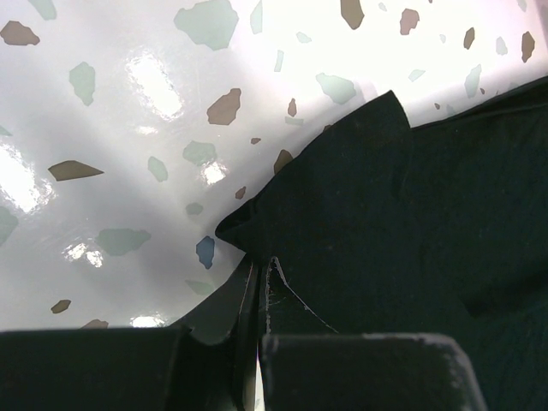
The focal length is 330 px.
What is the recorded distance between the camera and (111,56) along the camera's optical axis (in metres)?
0.133

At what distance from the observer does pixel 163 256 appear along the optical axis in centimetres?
15.2

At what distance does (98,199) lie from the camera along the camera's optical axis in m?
0.138

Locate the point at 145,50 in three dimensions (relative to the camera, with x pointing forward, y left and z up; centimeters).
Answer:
(13.7, 5.5, 6.5)

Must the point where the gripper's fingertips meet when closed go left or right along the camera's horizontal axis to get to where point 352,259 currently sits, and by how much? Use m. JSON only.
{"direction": "right", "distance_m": 0.051}

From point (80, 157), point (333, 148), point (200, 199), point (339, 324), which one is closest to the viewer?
point (80, 157)

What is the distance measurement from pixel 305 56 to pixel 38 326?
170 millimetres

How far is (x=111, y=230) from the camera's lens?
0.465 ft

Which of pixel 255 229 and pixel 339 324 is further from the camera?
pixel 339 324

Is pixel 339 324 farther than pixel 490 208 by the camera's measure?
No

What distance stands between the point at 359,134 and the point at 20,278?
16.9 centimetres

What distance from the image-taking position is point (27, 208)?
0.422ft

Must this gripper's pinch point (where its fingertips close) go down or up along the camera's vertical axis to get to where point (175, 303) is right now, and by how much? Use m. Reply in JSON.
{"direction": "down", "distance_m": 0.021}

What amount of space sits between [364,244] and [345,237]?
0.015 meters

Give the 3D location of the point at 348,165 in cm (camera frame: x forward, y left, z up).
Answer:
(18.2, -3.7, 2.3)

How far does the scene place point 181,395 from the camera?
39 millimetres

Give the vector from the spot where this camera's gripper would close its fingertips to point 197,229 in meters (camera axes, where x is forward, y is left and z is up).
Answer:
(0.008, 0.030, 0.015)

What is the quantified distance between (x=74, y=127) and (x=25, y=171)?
0.025m

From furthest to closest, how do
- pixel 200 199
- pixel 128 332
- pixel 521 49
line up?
pixel 521 49, pixel 200 199, pixel 128 332

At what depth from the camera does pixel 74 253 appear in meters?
0.137

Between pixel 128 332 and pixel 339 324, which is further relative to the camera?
pixel 339 324

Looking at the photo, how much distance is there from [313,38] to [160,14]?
2.86 inches

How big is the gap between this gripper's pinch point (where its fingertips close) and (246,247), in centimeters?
1.7

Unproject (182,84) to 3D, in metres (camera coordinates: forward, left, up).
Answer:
(0.145, 0.042, 0.054)

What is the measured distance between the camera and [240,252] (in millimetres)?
168

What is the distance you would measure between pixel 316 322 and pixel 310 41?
141 mm

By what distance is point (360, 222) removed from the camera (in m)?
0.193
